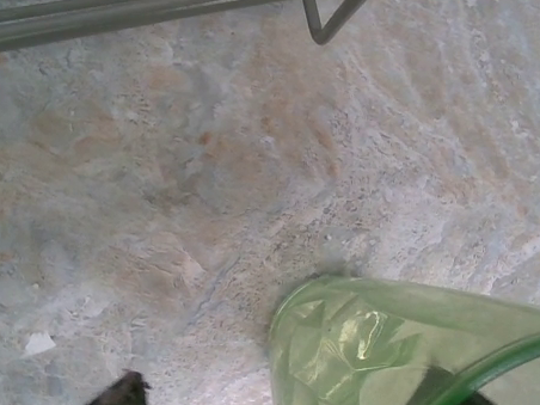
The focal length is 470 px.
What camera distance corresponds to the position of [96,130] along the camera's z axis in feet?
0.617

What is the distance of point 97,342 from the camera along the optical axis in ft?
0.614

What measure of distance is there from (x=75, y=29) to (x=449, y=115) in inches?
6.47

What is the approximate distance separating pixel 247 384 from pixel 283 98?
12.2 cm

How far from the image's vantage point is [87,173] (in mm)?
187

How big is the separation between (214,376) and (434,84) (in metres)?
0.160

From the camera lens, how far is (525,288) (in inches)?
8.51

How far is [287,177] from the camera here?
0.654 feet

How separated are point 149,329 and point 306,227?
7.8 cm

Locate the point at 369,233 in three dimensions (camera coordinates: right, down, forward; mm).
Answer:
(44, 14, 205)

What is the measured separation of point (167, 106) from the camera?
0.192 metres

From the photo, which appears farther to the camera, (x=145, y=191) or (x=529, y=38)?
(x=529, y=38)

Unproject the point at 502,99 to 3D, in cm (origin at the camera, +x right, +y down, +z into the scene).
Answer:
(10.7, -4.7, 21.5)

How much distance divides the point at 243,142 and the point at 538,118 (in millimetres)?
139

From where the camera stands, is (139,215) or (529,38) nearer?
(139,215)

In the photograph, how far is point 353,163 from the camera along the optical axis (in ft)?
0.669

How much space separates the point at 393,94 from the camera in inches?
8.14

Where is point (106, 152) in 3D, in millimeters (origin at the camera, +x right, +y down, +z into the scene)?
(-64, -20, 189)

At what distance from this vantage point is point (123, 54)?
0.624ft

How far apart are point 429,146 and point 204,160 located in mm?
99
